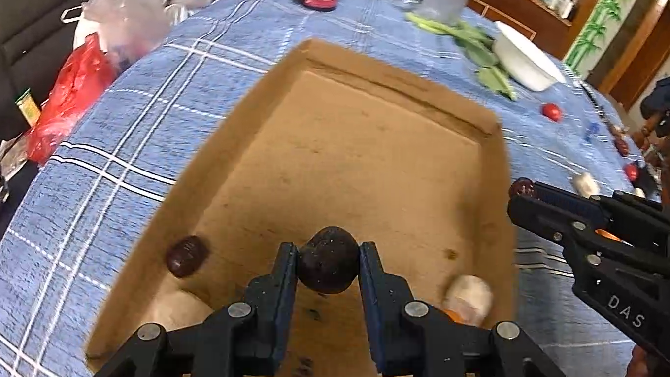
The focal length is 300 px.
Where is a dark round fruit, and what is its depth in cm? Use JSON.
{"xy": [328, 261], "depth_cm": 11.0}
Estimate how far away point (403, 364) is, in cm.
6.3
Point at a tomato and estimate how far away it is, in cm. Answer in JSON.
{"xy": [550, 110], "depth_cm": 35.4}
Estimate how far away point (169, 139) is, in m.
0.207
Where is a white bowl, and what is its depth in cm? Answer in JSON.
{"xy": [520, 56], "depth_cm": 35.7}
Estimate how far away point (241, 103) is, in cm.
19.6
